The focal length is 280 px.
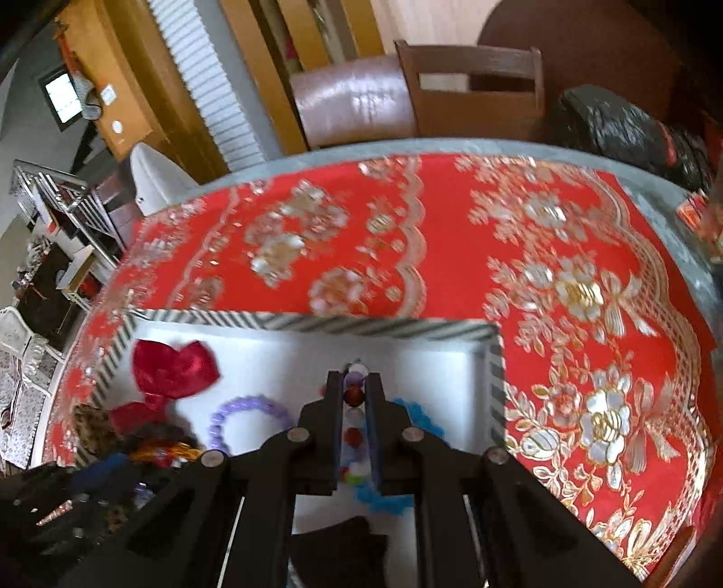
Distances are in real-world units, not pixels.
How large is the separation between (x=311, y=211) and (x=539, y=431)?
0.981 ft

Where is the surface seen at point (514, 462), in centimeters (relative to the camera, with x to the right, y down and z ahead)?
(4.8, 4.4, 6.1)

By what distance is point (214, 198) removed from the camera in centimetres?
39.2

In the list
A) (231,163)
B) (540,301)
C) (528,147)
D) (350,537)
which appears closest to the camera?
(350,537)

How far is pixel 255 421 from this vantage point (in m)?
0.168

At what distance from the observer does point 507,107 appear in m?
0.484

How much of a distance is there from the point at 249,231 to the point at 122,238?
1006 millimetres

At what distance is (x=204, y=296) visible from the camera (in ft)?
0.866

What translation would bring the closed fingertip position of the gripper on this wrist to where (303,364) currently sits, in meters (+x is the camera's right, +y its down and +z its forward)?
(-0.032, 0.001, 0.055)

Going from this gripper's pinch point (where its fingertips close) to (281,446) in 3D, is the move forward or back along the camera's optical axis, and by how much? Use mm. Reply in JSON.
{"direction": "back", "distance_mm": 56}

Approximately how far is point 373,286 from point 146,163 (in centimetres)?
89.1

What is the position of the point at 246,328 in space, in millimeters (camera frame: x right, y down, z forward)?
(-75, 14, 193)

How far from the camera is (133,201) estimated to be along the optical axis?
0.726m

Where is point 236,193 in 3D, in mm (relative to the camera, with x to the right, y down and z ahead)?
(-175, -180, 376)

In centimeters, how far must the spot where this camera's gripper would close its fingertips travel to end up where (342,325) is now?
4.4

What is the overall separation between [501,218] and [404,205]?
10.0 cm

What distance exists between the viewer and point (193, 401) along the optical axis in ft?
0.618

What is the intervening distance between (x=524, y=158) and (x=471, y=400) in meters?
0.321

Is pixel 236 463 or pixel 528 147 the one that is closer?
pixel 236 463

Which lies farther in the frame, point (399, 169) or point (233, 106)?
point (233, 106)

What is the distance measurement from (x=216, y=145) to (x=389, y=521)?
1215 millimetres

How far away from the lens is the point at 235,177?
1.443 feet

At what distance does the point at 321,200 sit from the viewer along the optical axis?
1.012 ft

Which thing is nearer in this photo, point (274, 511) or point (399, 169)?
point (274, 511)

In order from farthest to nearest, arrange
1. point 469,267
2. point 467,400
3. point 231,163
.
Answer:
point 231,163 → point 469,267 → point 467,400

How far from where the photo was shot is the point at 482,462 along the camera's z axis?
6.5 cm

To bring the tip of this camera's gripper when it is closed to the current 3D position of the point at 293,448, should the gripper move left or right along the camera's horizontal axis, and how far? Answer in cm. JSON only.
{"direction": "left", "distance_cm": 1.7}
